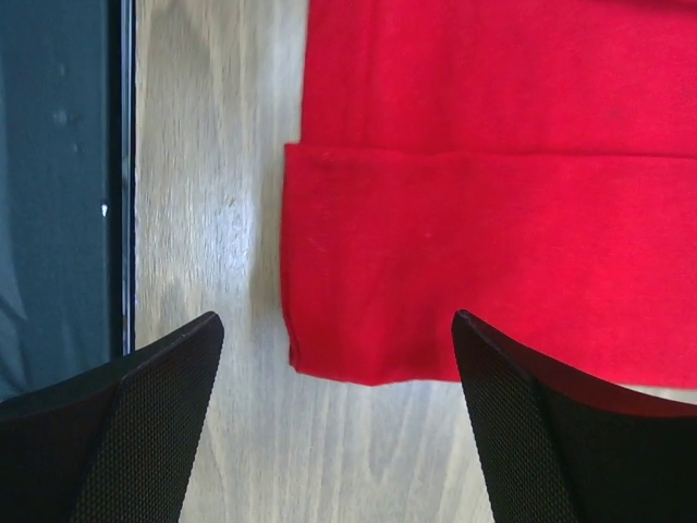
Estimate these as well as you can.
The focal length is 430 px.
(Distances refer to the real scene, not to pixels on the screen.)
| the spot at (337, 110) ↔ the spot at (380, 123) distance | 1.7 cm. |
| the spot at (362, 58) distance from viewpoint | 15.2 cm. |
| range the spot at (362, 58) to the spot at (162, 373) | 12.2 cm. |
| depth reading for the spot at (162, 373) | 10.4 cm. |
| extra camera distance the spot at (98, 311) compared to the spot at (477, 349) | 5.8 cm. |
